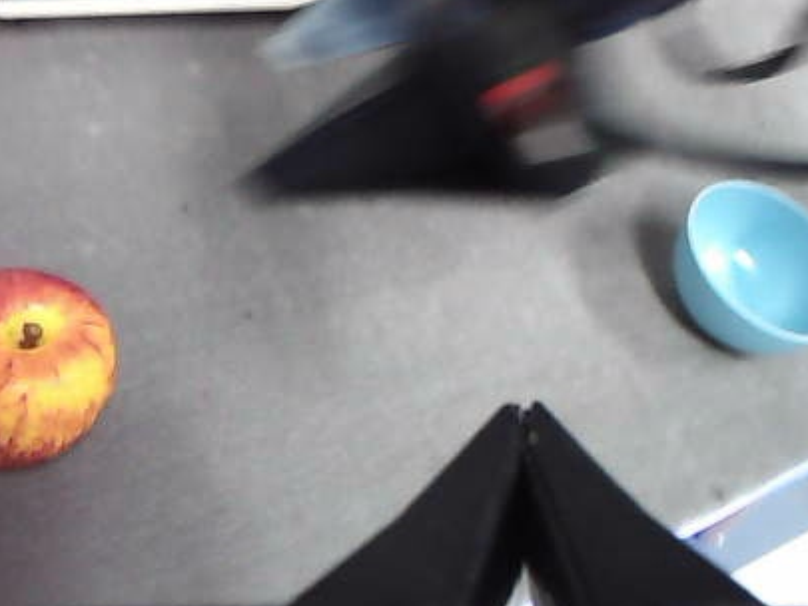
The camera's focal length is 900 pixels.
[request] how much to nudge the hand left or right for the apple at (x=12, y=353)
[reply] Left 0.192 m
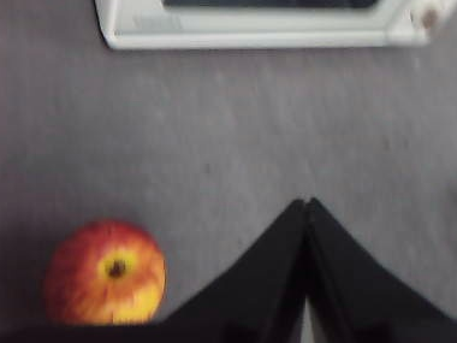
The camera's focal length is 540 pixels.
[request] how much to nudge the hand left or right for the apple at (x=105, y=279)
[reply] Left 0.121 m
